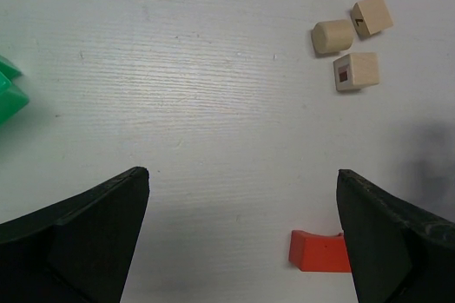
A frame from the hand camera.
lateral correction for the red-orange block - right
the green plastic bin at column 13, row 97 sideways correction - 16.1 centimeters left
